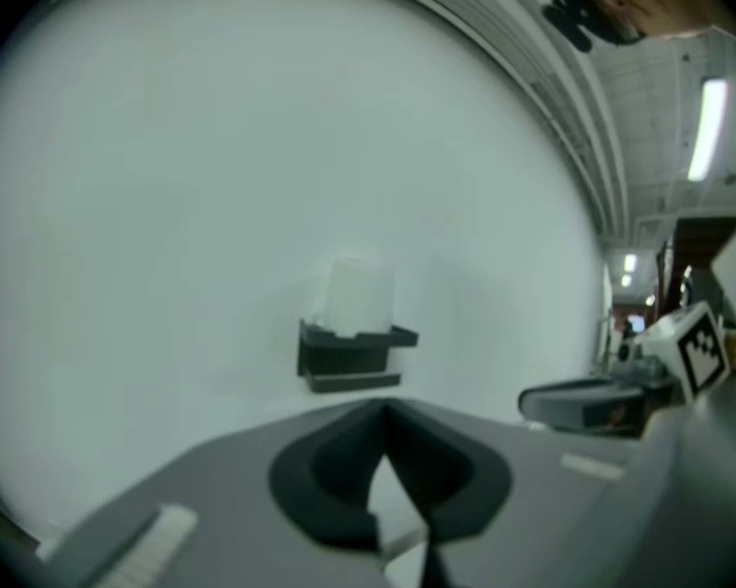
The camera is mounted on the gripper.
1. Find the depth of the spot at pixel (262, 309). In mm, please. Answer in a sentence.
Its depth is about 284 millimetres.
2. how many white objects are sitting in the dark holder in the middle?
There is one white object in the holder.
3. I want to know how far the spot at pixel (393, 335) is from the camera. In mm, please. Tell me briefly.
Maybe 276 millimetres.
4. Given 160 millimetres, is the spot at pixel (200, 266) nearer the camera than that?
no
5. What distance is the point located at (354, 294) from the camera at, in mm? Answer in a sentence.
I'd say 264 millimetres.
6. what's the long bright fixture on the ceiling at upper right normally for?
It's a light used to illuminate the room.
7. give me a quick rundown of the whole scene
A wide-angle view faces a big plain white surface with a white object sitting in a dark holder near the middle. Dark gripper parts fill the bottom of the frame. On the right there's a cluttered indoor space with ceiling lights and a white block carrying a black and white square marker.
